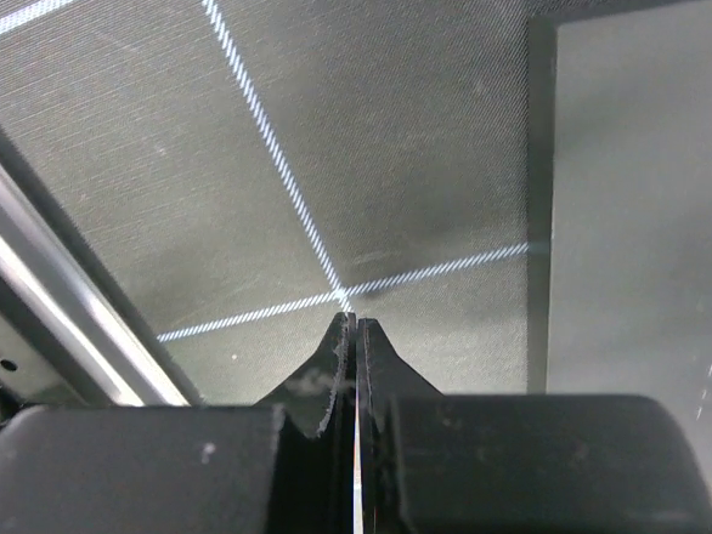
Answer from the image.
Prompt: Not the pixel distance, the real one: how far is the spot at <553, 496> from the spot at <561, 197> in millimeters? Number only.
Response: 100

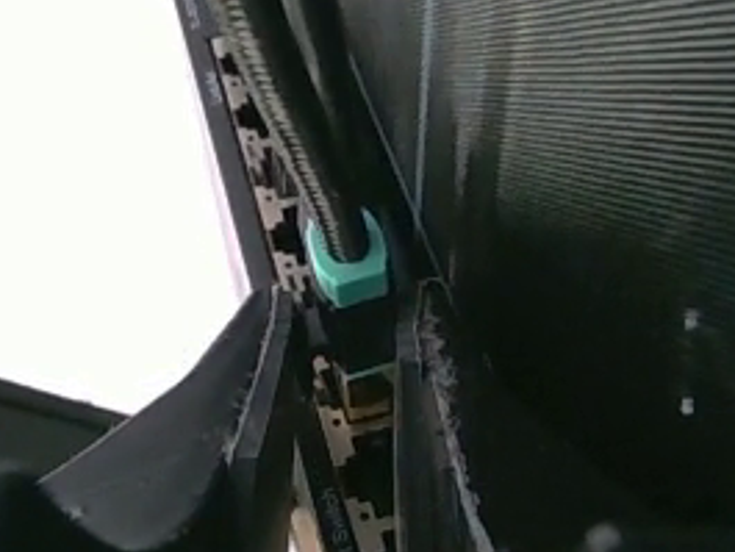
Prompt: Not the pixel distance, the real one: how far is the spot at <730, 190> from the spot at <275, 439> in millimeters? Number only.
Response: 47

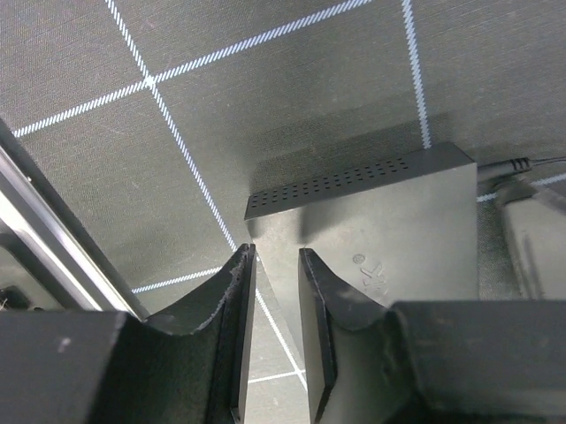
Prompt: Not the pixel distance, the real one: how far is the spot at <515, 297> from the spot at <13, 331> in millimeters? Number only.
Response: 241

